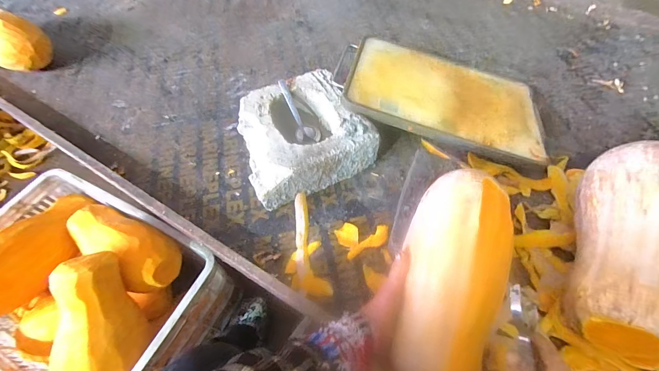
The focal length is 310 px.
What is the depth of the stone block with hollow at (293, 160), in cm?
65.2
